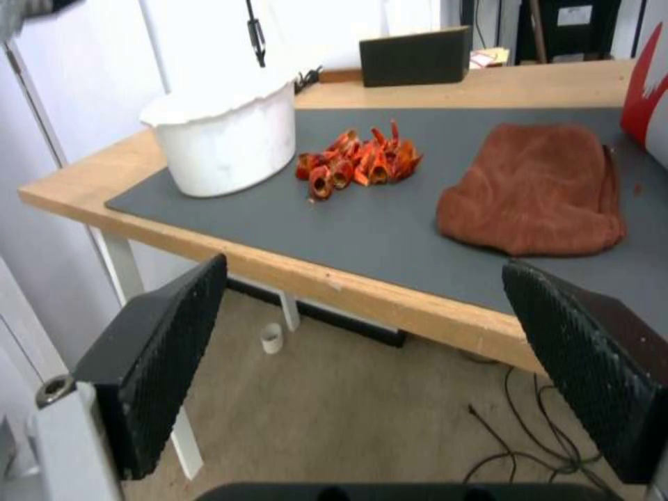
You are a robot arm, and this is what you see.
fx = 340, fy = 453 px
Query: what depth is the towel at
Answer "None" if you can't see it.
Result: The distance between the camera and the towel comes out to 12.1 inches.
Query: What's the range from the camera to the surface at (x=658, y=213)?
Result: The surface at (x=658, y=213) appears at a camera distance of 11.3 inches.
